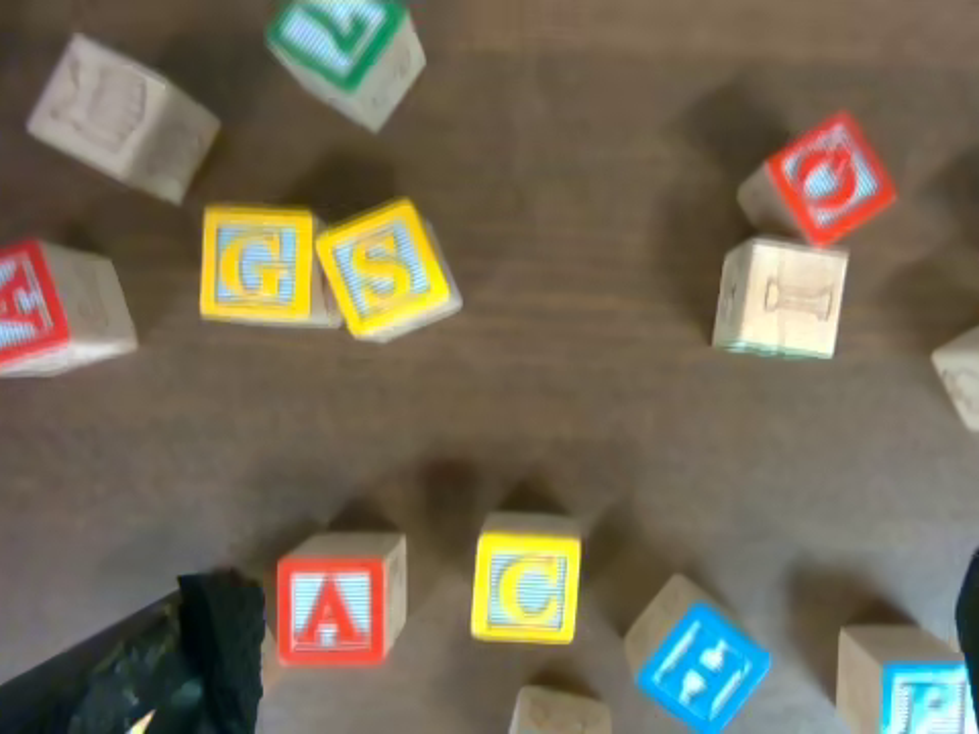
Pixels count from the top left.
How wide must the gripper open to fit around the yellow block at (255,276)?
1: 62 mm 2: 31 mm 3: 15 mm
2
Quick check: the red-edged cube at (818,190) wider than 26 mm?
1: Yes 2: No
1
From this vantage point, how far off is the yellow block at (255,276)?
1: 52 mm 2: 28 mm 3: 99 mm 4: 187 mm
4
